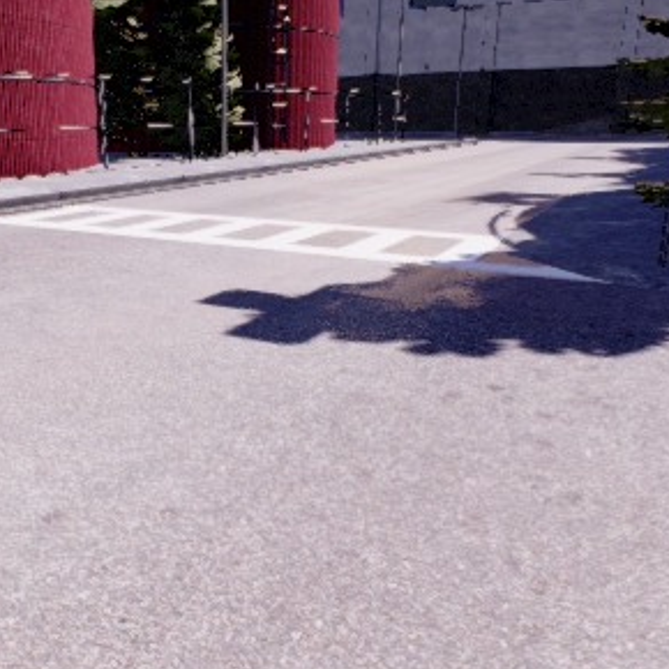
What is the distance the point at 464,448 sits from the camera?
4638 mm

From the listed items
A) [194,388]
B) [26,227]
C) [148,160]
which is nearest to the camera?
[194,388]

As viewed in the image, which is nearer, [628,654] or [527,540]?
[628,654]

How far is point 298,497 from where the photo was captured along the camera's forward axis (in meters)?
3.91

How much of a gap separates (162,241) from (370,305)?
16.0 ft

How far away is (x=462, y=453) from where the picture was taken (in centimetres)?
457

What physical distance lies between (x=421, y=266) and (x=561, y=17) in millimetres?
58709

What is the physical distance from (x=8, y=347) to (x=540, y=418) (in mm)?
4251

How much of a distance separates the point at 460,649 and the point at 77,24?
25.9 metres

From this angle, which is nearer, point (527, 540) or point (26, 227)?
point (527, 540)

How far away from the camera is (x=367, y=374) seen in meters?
5.82

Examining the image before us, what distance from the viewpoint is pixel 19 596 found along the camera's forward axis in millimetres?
2909

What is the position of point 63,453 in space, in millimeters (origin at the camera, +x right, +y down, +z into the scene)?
(-1626, 708, 4179)

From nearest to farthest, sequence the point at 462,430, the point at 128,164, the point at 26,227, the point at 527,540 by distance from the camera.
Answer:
the point at 527,540 → the point at 462,430 → the point at 26,227 → the point at 128,164

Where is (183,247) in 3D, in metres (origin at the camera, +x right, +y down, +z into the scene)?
(-2.35, -1.31, 10.94)

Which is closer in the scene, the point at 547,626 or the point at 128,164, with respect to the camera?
the point at 547,626

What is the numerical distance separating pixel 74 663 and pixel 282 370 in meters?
3.40

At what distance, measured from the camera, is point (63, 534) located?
3.38 meters

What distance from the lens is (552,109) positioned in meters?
67.0

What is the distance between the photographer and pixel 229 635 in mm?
2830

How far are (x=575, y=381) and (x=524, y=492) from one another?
1.98 metres

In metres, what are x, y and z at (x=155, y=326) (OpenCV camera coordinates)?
(-1.73, -0.08, 6.84)

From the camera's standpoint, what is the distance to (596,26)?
60.7 meters
